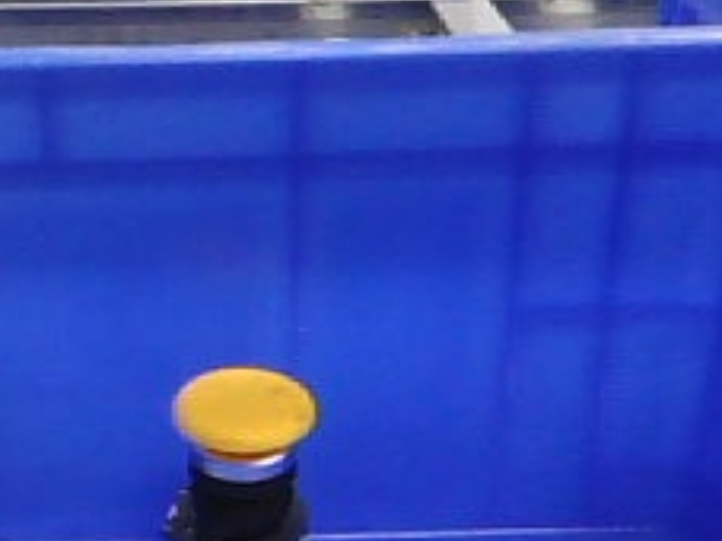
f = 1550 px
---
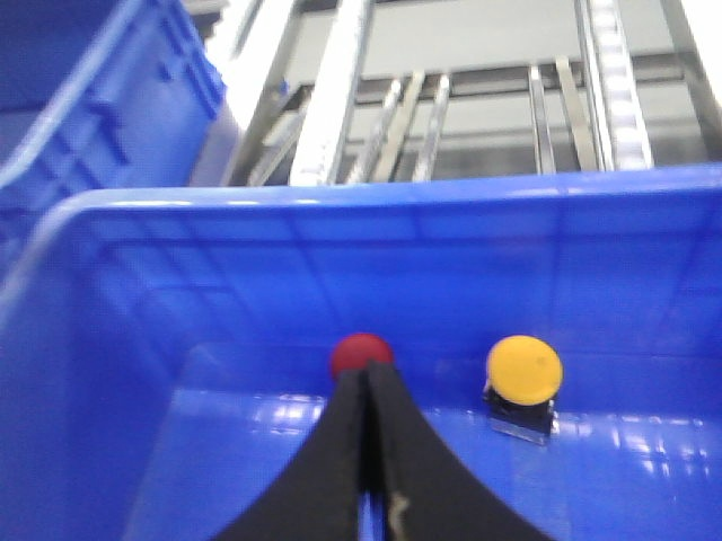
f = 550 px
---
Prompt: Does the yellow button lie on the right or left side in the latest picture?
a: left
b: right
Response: b

